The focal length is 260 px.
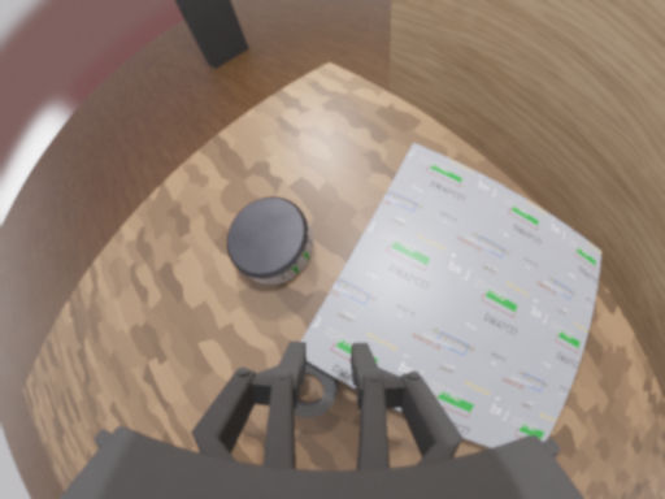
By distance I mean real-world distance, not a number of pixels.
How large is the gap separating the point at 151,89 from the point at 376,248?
2.641m

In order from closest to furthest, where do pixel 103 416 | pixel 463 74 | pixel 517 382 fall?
1. pixel 517 382
2. pixel 103 416
3. pixel 463 74

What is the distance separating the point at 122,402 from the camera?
232 millimetres

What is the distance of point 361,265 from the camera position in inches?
8.58

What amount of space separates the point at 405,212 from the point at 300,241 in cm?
9.8

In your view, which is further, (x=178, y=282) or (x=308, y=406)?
(x=178, y=282)

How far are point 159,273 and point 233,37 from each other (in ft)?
6.728

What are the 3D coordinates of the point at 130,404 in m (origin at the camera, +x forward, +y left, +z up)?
(0.231, 0.264, -0.203)

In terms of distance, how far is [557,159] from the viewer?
0.324m

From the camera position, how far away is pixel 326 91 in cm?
34.9

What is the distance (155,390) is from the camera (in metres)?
0.236

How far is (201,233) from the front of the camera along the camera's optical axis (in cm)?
29.3

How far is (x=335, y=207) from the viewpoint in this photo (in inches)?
11.12

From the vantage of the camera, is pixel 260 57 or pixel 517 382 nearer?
pixel 517 382

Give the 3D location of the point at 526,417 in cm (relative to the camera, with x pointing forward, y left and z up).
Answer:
(15.5, -17.2, -14.9)

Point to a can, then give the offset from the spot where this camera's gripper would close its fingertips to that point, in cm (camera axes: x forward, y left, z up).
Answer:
(270,241), offset (12.2, 5.5, 5.6)

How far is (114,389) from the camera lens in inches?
9.39

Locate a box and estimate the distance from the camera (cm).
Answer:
(465,299), 19.8 cm

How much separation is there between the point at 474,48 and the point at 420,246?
0.382 m
